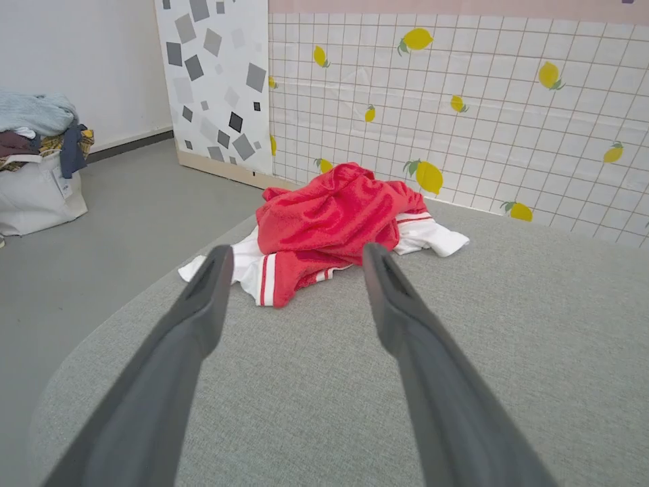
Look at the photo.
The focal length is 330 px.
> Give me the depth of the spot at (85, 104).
about 138.5 cm
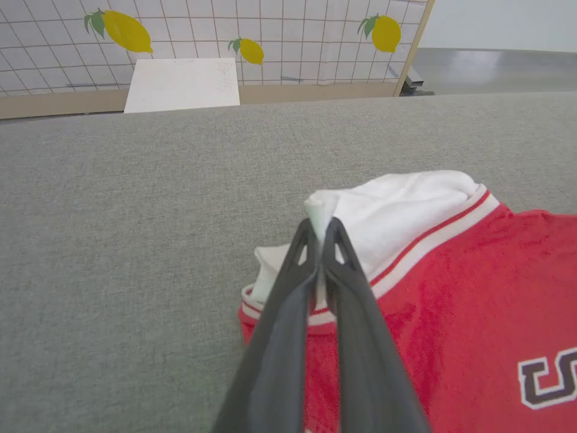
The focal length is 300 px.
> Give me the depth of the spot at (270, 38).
about 66.7 cm
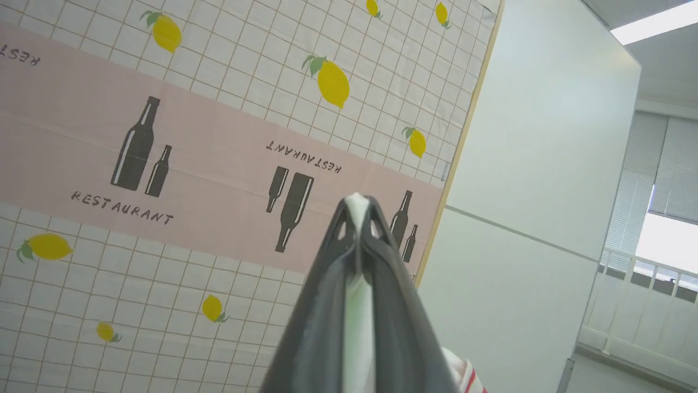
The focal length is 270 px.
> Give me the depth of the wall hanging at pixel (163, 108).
about 51.6 cm
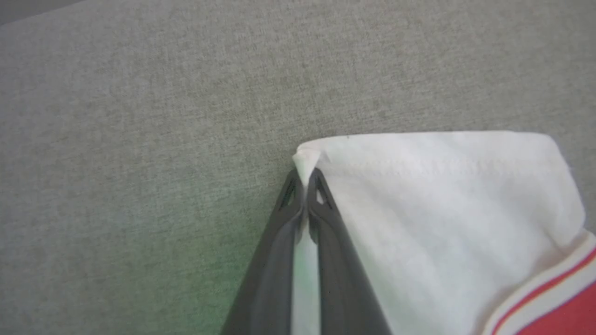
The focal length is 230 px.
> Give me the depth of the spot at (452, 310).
about 8.7 cm
